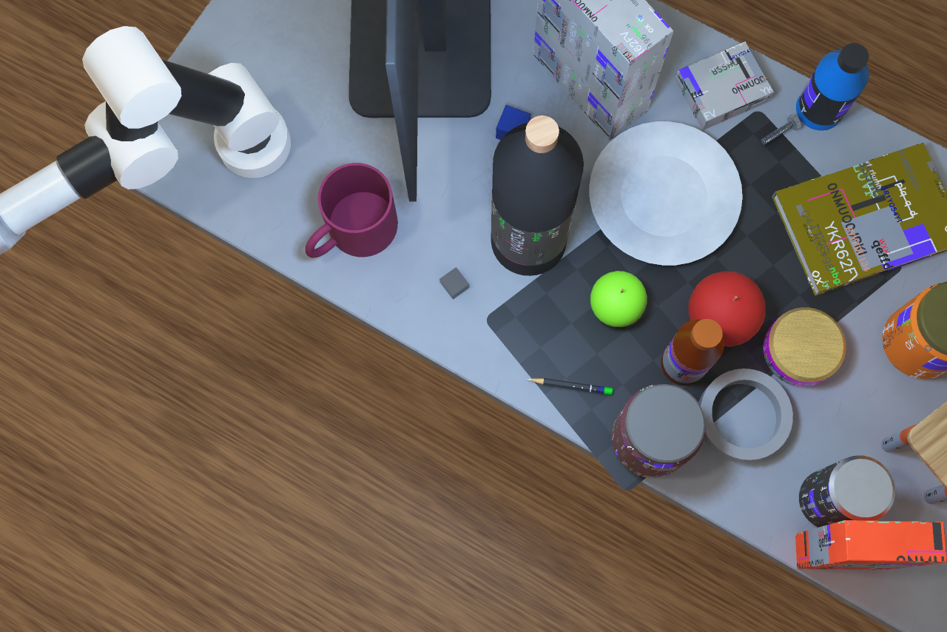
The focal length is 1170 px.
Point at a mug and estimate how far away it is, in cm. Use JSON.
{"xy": [355, 209], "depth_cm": 136.0}
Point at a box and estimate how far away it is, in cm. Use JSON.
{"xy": [871, 545], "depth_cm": 108.6}
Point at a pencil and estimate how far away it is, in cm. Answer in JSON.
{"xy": [573, 385], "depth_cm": 130.1}
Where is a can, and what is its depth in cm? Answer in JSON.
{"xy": [847, 491], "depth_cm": 115.7}
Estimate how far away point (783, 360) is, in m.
1.28
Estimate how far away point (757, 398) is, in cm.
130.4
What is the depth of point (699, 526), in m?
2.16
